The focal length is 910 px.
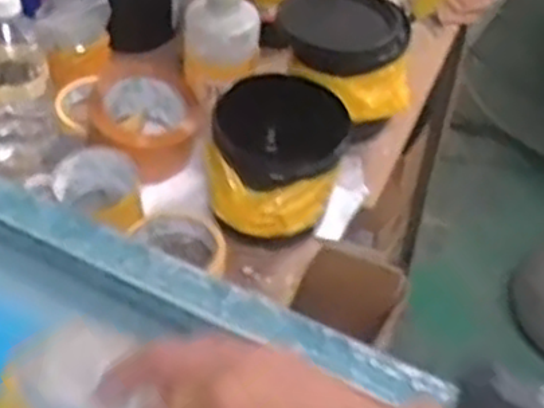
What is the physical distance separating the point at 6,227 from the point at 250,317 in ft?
0.766

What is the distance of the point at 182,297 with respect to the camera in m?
0.731

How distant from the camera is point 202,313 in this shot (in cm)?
72.0

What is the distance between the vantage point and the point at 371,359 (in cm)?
69.5

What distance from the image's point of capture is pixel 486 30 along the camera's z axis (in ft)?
7.823

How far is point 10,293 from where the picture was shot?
76.5 centimetres

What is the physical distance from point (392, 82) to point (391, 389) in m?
0.346

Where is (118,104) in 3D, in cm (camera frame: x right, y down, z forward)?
(-15.7, -10.2, 92.7)

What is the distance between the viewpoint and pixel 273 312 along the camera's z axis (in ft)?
2.365

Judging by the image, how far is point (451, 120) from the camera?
2.370m

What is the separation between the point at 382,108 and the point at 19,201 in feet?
1.193

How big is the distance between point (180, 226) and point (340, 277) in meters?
0.624

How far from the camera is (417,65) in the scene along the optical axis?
117.1 cm

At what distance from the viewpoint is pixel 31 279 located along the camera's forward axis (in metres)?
0.768

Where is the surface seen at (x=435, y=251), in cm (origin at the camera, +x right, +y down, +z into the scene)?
(35.8, 10.5, 199.5)

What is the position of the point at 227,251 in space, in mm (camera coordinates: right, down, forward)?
(-41, 44, 834)

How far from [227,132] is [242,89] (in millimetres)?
46
